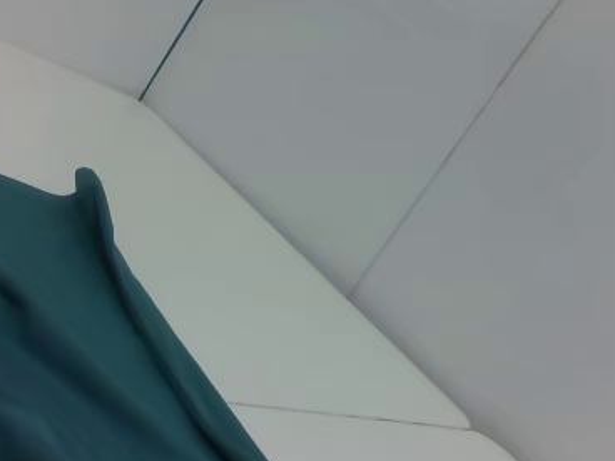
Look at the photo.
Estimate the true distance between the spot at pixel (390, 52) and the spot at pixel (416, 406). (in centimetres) ~39.1 centimetres.
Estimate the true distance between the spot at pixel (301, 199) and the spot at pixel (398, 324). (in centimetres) ~18.4 centimetres.
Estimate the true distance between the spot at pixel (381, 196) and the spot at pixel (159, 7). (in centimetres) ~37.3 centimetres.
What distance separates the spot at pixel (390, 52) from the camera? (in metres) ~1.062 metres.
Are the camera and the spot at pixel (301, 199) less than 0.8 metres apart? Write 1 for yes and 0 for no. 0
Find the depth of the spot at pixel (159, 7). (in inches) ~47.0 inches.
